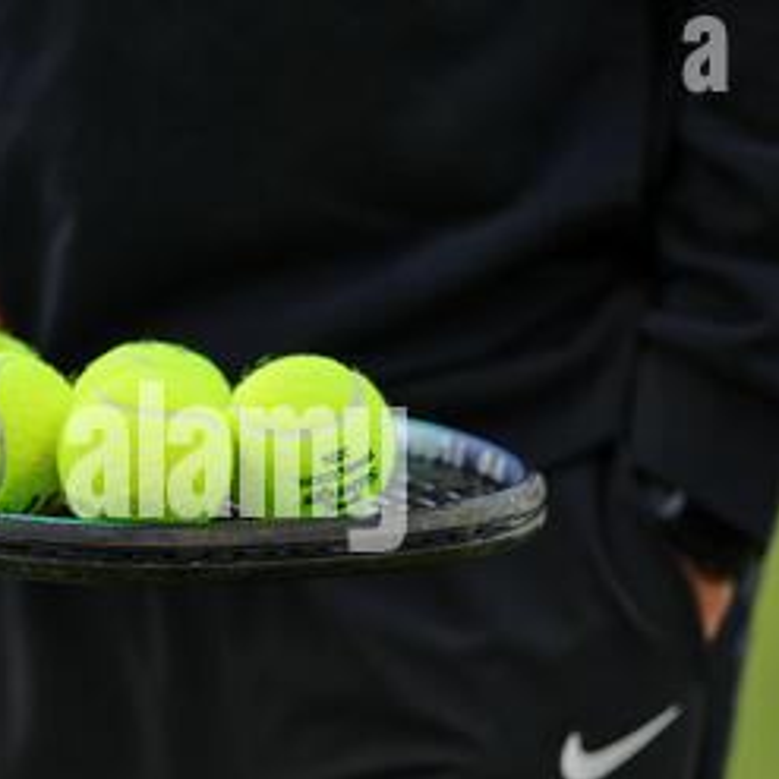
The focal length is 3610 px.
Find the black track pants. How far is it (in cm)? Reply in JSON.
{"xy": [326, 749], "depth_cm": 159.5}
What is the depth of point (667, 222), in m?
1.60
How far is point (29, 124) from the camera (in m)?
1.59
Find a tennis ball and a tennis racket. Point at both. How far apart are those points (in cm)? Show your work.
Tennis ball: pixel (149, 436), depth ≈ 137.6 cm
Tennis racket: pixel (42, 547), depth ≈ 134.2 cm
Offset across the image ≈ 5.7 cm
Depth offset = 137.6 − 134.2 = 3.4 cm
Straight-line distance = √(offset across the image² + depth offset²) = √(5.7² + 3.4²) = 6.6 cm
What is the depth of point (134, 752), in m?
1.63
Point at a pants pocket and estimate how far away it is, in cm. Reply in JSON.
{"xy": [644, 566], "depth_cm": 158.9}
